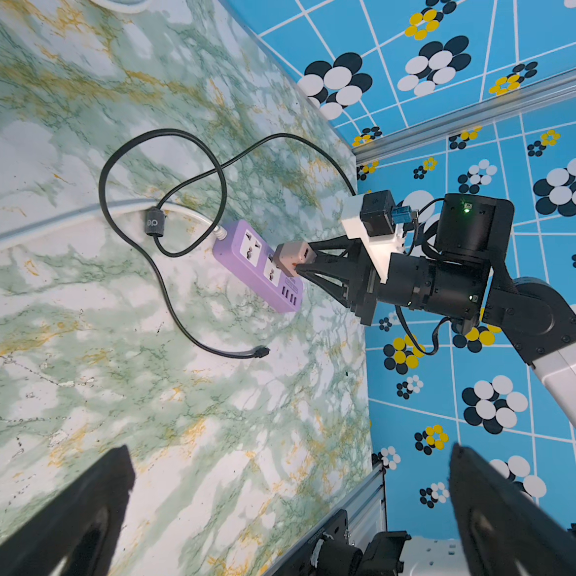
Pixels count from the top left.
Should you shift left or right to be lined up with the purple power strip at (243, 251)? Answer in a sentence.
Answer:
To reach the purple power strip at (243, 251), the hand has to go left.
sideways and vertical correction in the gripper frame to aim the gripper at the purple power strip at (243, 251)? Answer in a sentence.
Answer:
Aligning the claw with the purple power strip at (243, 251) in the tool frame takes 1.9 in to the left and 2.6 in down.
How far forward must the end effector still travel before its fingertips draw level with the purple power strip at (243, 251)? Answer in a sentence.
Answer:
The axial distance from the jaws to the purple power strip at (243, 251) is 12.1 in.
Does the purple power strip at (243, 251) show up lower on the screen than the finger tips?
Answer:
No.
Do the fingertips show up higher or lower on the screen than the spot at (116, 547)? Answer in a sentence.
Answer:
The fingertips are higher in the camera image.
